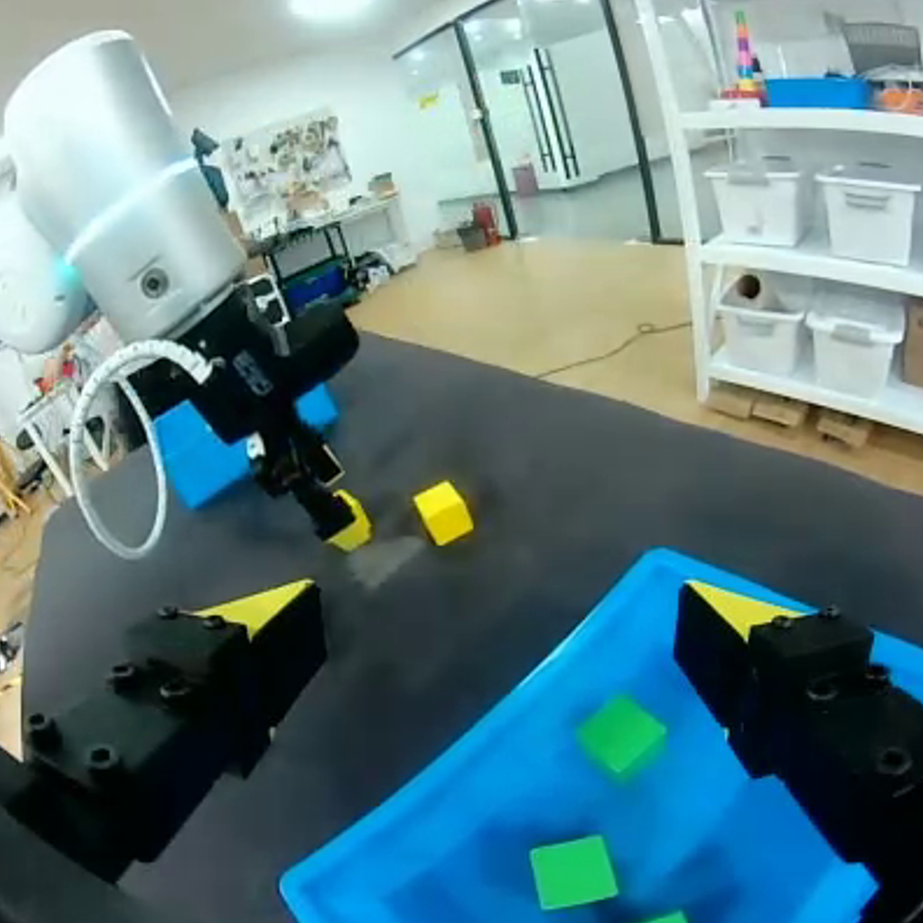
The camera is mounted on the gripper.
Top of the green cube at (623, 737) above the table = 3.4 centimeters
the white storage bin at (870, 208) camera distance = 91.4 centimeters
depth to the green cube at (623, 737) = 17.8 centimeters
